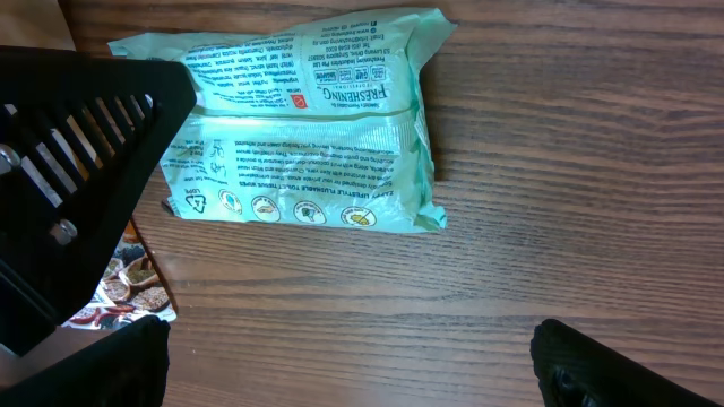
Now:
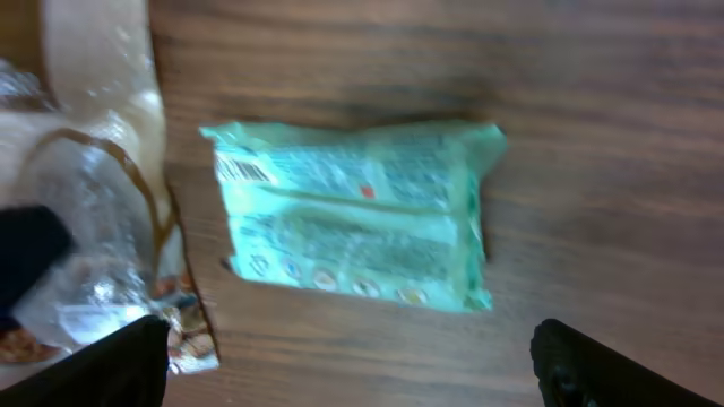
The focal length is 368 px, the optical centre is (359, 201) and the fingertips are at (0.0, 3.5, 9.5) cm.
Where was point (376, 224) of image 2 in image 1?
[312, 138]
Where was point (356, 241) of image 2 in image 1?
[293, 160]
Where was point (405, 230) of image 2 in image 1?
[343, 141]
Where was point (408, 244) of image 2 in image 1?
[349, 157]
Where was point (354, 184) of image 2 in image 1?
[284, 93]
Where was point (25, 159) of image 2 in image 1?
out of view
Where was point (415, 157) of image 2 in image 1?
[347, 50]
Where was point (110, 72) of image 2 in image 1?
out of view
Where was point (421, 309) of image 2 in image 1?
[372, 233]
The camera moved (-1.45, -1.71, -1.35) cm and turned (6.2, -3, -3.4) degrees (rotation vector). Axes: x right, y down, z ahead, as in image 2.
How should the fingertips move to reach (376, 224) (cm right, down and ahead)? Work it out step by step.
In image 1: (312, 138)
Lens distortion: small
Corrected for the turn = (312, 138) rotated by (-6.2, 3, 3.4) degrees = (335, 177)
Parallax in y = 177 - 224 = -47 px
Pixels from centre = 177 - 201 = -24 px
Depth = (focal length * move down - pixels from centre * move ahead) / parallax = (368 * (-1.71) - (-24) * (-1.35)) / (-47) = (-629.28 - 32.4) / (-47) = -661.68 / (-47) = 14.1 cm
Right of the camera = (x - centre x) * depth / focal length = (376 - 359) * 14.1 / 368 = 0.7 cm
Down from the camera = (y - centre y) * depth / focal length = (224 - 201) * 14.1 / 368 = 0.9 cm
Offset = (right, down, depth) - fingertips = (0.7, 0.9, 14.1) - (0.0, 3.5, 9.5) = (0.7, -2.6, 4.6) cm
Between the fingers? no
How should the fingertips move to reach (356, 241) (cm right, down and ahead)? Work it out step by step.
In image 1: (293, 160)
Lens distortion: small
Corrected for the turn = (293, 160) rotated by (-6.2, 3, 3.4) degrees = (314, 197)
Parallax in y = 197 - 241 = -44 px
Pixels from centre = 197 - 201 = -4 px
Depth = (focal length * move down - pixels from centre * move ahead) / parallax = (368 * (-1.71) - (-4) * (-1.35)) / (-44) = (-629.28 - 5.4) / (-44) = -634.68 / (-44) = 14.4 cm
Right of the camera = (x - centre x) * depth / focal length = (356 - 359) * 14.4 / 368 = -0.1 cm
Down from the camera = (y - centre y) * depth / focal length = (241 - 201) * 14.4 / 368 = 1.6 cm
Offset = (right, down, depth) - fingertips = (-0.1, 1.6, 14.4) - (0.0, 3.5, 9.5) = (-0.1, -1.9, 4.9) cm
Between the fingers? no
